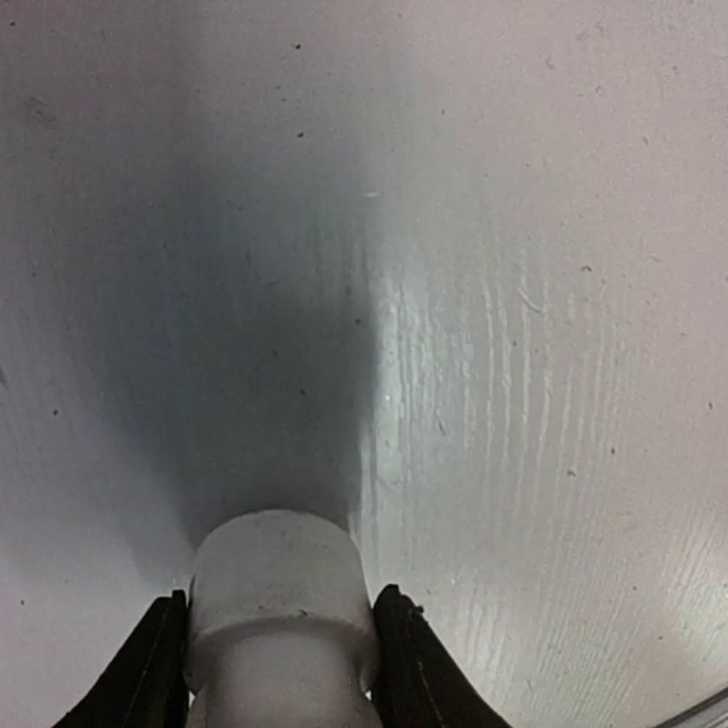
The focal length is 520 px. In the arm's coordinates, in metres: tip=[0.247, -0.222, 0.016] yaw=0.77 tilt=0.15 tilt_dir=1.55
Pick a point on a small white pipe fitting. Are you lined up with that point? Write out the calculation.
Small white pipe fitting: pixel (281, 652)
Going straight down, the gripper lands at: (280, 551)
Gap right in the image ≈ -0.003 m
Gap up in the image ≈ 0.017 m, after correcting for the viewing angle (in raw pixels, the point is below the landing spot)
Image right, in the arm's axes = (cos(yaw), sin(yaw)) = (cos(0.77), sin(0.77)) = (0.718, 0.696)
Image up, in the arm's axes = (-sin(yaw), cos(yaw)) = (-0.696, 0.718)
Move = gap right × image right + gap up × image up = -0.003 × (0.718, 0.696) + 0.017 × (-0.696, 0.718) = (-0.014, 0.010) m
Goal = tip + move = (0.247, -0.222) + (-0.014, 0.010) = (0.233, -0.212) m
Distance to move = √((-0.014)² + 0.010²) = 0.017 m
Lined up (within 0.02 m)? 0.017 < 0.02, so yes
